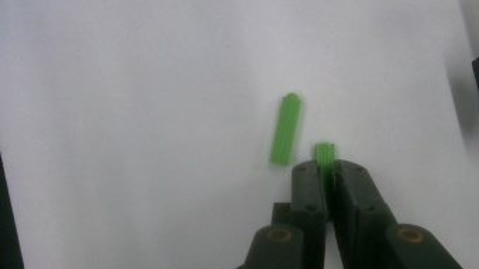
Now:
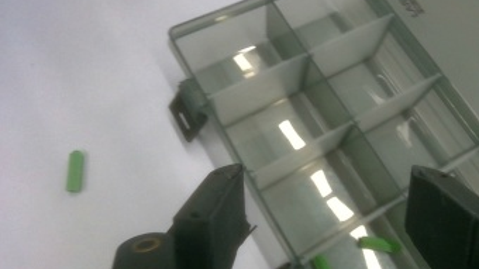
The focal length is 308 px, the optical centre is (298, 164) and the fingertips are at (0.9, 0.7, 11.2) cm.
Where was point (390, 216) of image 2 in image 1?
out of view
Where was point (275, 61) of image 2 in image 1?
out of view
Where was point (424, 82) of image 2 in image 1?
out of view
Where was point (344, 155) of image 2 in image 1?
out of view
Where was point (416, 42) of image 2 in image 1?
out of view
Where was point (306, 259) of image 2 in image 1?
out of view
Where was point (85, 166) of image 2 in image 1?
[299, 123]
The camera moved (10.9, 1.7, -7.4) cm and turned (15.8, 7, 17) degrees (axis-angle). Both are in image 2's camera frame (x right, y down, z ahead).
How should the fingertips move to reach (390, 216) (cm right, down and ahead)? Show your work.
Same point in image 1: out of view, so can't triangulate
Depth by eye ≈ 18.3 cm
Right of the camera = (x − centre x) × depth ÷ focal length = (390 − 298) × 18.3 ÷ 308 = 5.5 cm
Down from the camera = (y − centre y) × depth ÷ focal length = (216 − 164) × 18.3 ÷ 308 = 3.1 cm
From the fingertips = (right, down, depth) − fingertips = (5.5, 3.1, 18.3) − (0.9, 0.7, 11.2) = (4.6, 2.4, 7.1) cm
Would closing now pinch that exact spot? no
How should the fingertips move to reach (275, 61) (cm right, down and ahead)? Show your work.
Same point in image 1: out of view, so can't triangulate
Depth by eye ≈ 21.7 cm
Right of the camera = (x − centre x) × depth ÷ focal length = (275 − 298) × 21.7 ÷ 308 = -1.6 cm
Down from the camera = (y − centre y) × depth ÷ focal length = (61 − 164) × 21.7 ÷ 308 = -7.3 cm
From the fingertips = (right, down, depth) − fingertips = (-1.6, -7.3, 21.7) − (0.9, 0.7, 11.2) = (-2.5, -8.0, 10.5) cm
Would closing now pinch that exact spot? no
